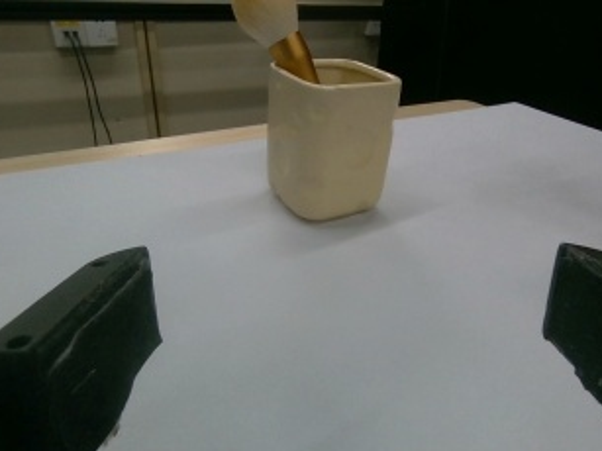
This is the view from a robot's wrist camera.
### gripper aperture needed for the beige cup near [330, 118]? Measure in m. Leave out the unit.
0.094

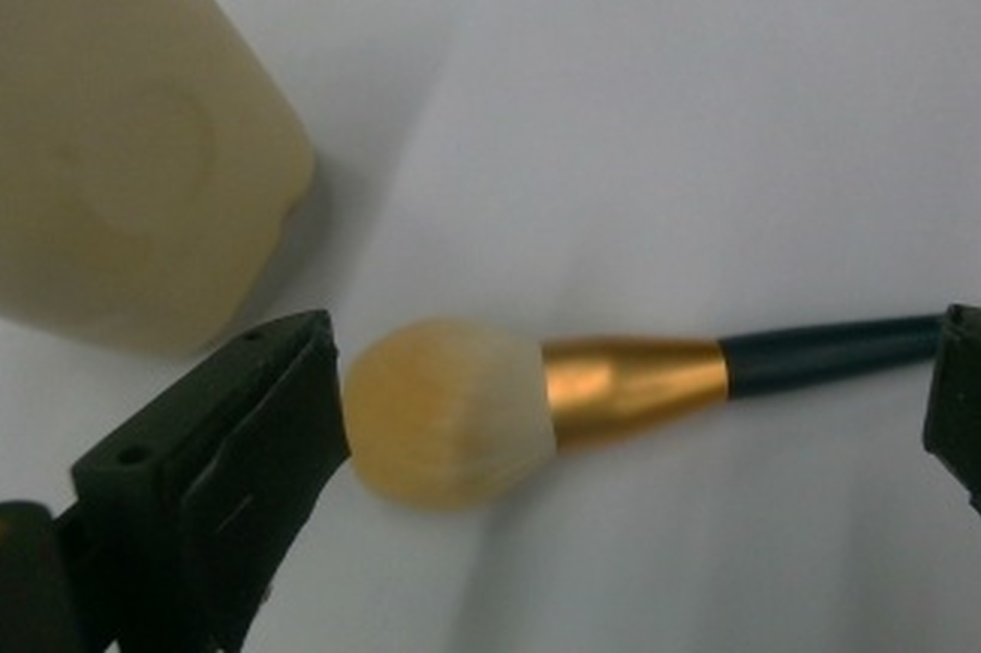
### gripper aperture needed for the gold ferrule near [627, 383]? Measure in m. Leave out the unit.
0.022

